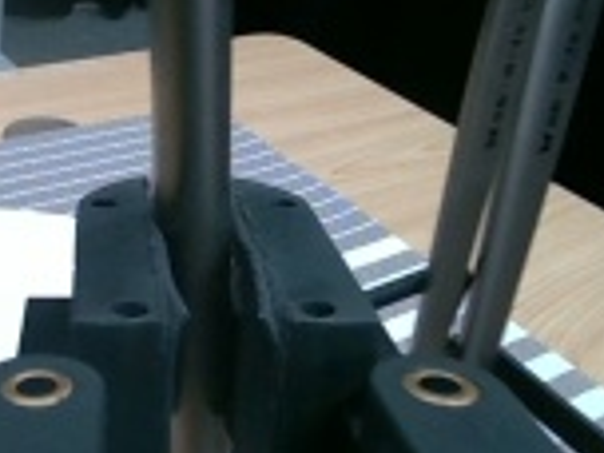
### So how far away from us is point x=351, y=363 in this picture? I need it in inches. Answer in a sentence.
The estimated depth of point x=351, y=363 from the camera is 3.2 inches.

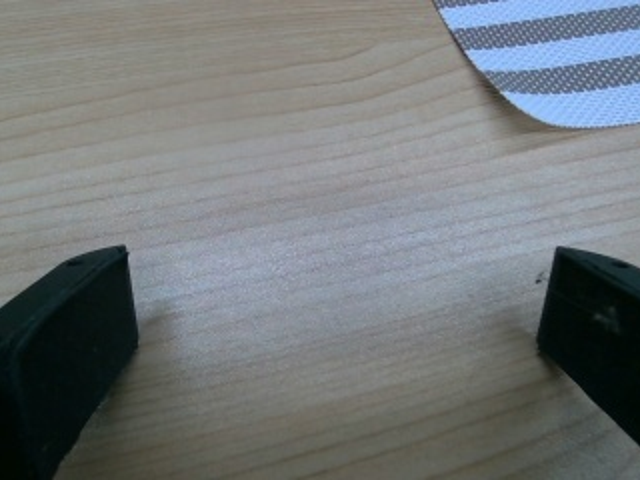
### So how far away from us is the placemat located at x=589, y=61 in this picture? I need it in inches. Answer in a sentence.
The estimated depth of the placemat located at x=589, y=61 from the camera is 5.6 inches.

